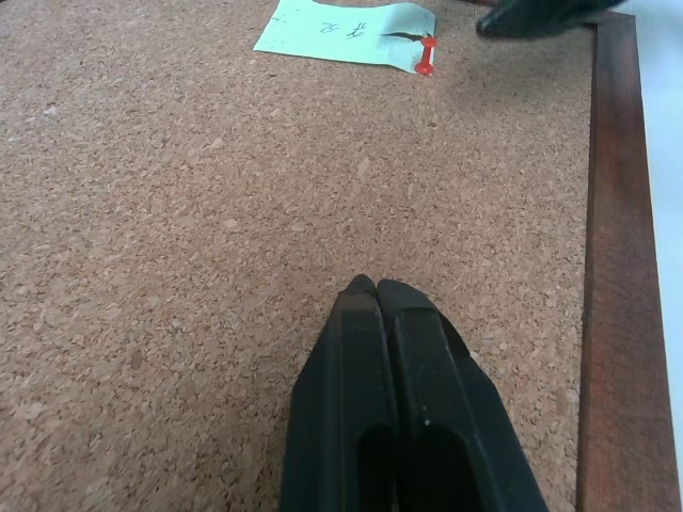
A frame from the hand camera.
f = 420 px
**Between the surface at (297,79) and the surface at (176,269), what's closest to the camera?**
the surface at (176,269)

**Given the surface at (20,254) and the surface at (294,434), return the one closer to the camera.**
the surface at (294,434)

**How far from the camera would you say the surface at (50,138) is?**
approximately 136 mm

**At what distance from the camera does the surface at (231,296) appear?**
approximately 105 mm

**The surface at (25,340) is less than 40 mm from camera, true? (yes/no)**
no

**Compute the norm of the vector from the surface at (25,340) to the surface at (50,138).**
approximately 75 mm

**How far from the surface at (20,254) is the surface at (176,269)?**
approximately 41 mm

